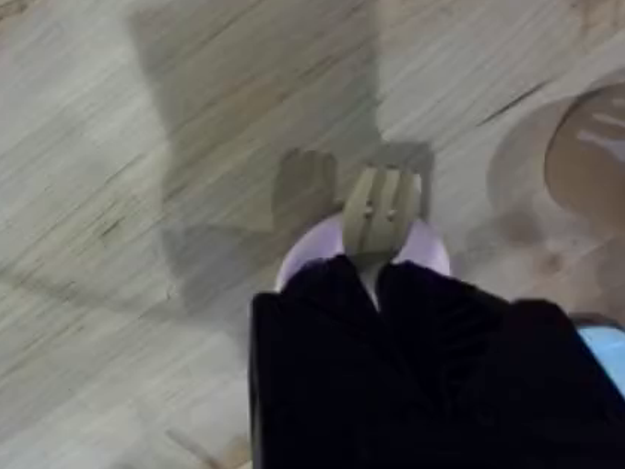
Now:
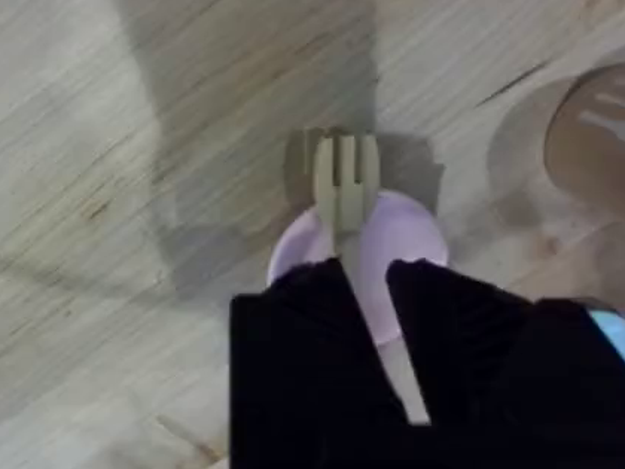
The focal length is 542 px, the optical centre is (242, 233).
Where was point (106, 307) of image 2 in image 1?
[117, 322]
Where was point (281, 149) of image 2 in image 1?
[288, 168]
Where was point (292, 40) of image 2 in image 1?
[297, 65]
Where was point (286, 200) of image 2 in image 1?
[291, 219]
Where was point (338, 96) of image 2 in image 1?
[342, 117]
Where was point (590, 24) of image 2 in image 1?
[586, 47]
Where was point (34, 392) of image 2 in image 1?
[47, 405]
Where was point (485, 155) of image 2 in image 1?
[487, 173]
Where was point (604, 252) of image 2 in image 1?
[607, 268]
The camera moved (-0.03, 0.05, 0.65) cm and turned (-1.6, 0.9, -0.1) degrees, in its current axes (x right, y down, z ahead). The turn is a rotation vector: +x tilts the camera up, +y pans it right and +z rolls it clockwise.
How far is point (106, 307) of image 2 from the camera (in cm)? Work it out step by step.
In image 1: (117, 322)
Lens distortion: small
Corrected for the turn = (117, 322) rotated by (1.6, -0.9, 0.1) degrees = (108, 307)
Shift in x = 108 − 106 = 2 px, too small to triangulate
Depth by eye ≈ 23.5 cm
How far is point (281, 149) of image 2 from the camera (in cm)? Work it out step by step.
In image 1: (288, 168)
Lens distortion: small
Corrected for the turn = (288, 168) rotated by (1.6, -0.9, 0.1) degrees = (280, 153)
Shift in y = 153 − 149 = 4 px, too small to triangulate
Depth by eye ≈ 21.6 cm
